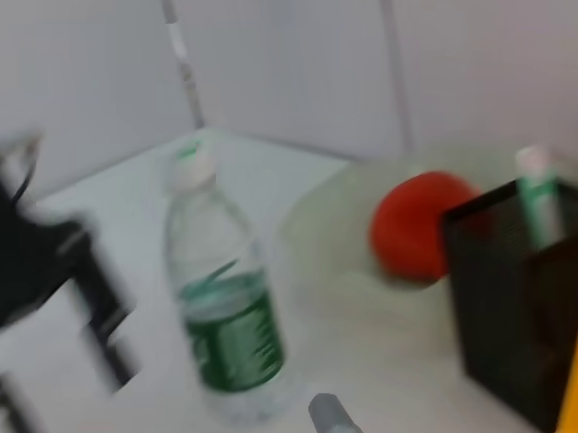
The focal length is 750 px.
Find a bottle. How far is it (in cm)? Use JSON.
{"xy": [214, 256], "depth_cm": 44.6}
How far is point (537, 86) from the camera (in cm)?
59.2
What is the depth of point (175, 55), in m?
1.049
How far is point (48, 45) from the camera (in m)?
0.962
